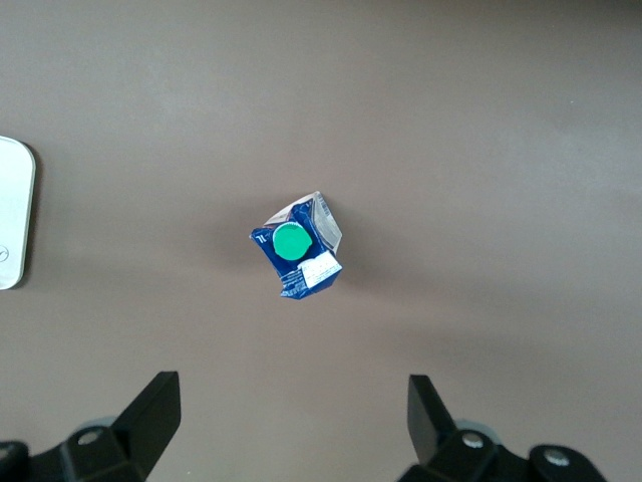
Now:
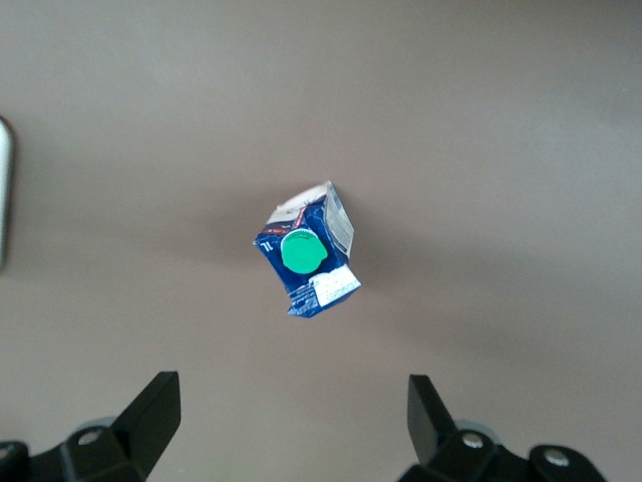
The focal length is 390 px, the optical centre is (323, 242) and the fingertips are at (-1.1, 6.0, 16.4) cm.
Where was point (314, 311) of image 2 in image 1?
[303, 294]
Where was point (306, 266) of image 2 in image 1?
[294, 253]
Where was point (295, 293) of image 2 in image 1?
[286, 277]
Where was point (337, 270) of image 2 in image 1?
[321, 256]
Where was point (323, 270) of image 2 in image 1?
[309, 256]
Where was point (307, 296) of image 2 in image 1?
[296, 281]
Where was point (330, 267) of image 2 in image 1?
[315, 253]
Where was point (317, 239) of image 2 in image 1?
[303, 229]
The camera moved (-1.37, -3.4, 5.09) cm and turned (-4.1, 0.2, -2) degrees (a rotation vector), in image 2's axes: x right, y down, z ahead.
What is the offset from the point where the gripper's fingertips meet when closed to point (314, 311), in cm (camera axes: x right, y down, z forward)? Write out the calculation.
In image 1: (303, 294)
Lens distortion: small
Without the rotation = (303, 294) rotated by (4.1, -0.2, 2) degrees = (300, 265)
Parallax in y = 265 - 311 = -46 px
Pixels from centre = 265 - 242 = 23 px
Depth = (focal length · move down - pixels from centre · move ahead) / parallax = (390 · (-3.4) - 23 · 5.09) / (-46) = (-1326 - 117.07) / (-46) = -1443.07 / (-46) = 31.4 cm
Right of the camera = (x - centre x) · depth / focal length = (314 - 323) · 31.4 / 390 = -0.7 cm
Down from the camera = (y - centre y) · depth / focal length = (311 - 242) · 31.4 / 390 = 5.6 cm
From the fingertips = (right, down, depth) - fingertips = (-0.7, 5.6, 31.4) - (-1.1, 6.0, 16.4) = (0.4, -0.4, 15.0) cm
Between the fingers? no
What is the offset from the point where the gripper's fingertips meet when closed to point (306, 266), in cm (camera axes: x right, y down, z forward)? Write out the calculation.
In image 1: (294, 253)
Lens distortion: small
Without the rotation = (294, 253) rotated by (4.1, -0.2, 2) degrees = (293, 224)
Parallax in y = 224 - 266 = -42 px
Pixels from centre = 224 - 242 = -18 px
Depth = (focal length · move down - pixels from centre · move ahead) / parallax = (390 · (-3.4) - (-18) · 5.09) / (-42) = (-1326 - (-91.62)) / (-42) = -1234.38 / (-42) = 29.4 cm
Right of the camera = (x - centre x) · depth / focal length = (306 - 323) · 29.4 / 390 = -1.3 cm
Down from the camera = (y - centre y) · depth / focal length = (266 - 242) · 29.4 / 390 = 1.8 cm
From the fingertips = (right, down, depth) - fingertips = (-1.3, 1.8, 29.4) - (-1.1, 6.0, 16.4) = (-0.2, -4.2, 13.0) cm
Between the fingers? no
